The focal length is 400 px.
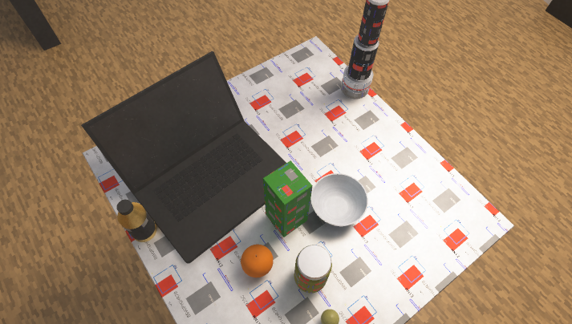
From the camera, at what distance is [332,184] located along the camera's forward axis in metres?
1.009

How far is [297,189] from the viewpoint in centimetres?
81.0

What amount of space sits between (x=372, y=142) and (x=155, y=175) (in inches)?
22.95

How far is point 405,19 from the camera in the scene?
259.1cm

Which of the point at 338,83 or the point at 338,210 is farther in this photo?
the point at 338,83

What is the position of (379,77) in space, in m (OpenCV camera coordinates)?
(0.557, -0.501, 2.335)

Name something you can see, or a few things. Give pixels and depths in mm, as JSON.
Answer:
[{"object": "bottle", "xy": [135, 220], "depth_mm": 863}, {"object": "bowl", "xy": [339, 200], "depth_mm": 1007}, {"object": "can", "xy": [362, 60], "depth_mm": 1048}, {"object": "jar", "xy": [312, 268], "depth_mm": 801}]

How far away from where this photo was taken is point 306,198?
85.3 cm

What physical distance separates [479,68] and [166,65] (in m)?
1.881

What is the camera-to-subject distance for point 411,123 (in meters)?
2.171

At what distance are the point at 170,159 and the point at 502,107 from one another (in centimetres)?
197.8

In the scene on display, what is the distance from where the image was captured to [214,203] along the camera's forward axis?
3.250 feet

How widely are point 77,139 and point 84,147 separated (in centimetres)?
7.3

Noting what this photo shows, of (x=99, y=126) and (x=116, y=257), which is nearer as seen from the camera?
(x=99, y=126)

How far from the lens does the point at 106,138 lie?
912mm

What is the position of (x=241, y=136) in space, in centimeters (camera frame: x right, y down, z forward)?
(-12.2, -6.9, 109.0)

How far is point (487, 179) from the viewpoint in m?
2.002

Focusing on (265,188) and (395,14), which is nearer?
(265,188)
